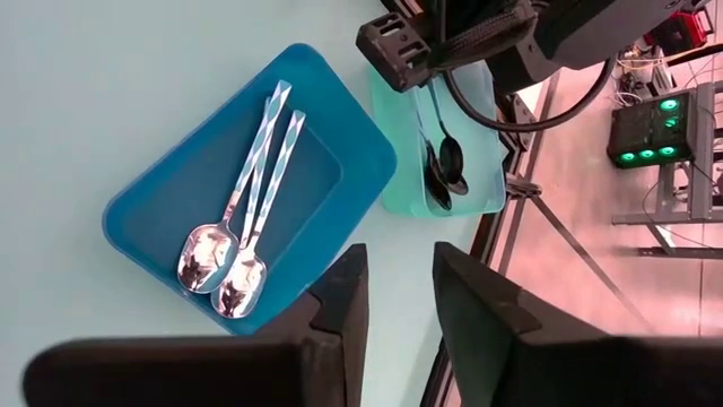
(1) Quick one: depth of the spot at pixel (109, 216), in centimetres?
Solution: About 20.4 centimetres.
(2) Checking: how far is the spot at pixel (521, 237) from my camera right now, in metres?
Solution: Around 2.231 metres.
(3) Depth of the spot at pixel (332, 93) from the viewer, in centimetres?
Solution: Maybe 29.5 centimetres.
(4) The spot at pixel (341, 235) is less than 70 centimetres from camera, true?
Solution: Yes.
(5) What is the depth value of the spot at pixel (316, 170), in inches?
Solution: Roughly 13.4 inches.
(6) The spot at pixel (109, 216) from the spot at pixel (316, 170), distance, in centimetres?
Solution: Best guess: 17.4 centimetres.
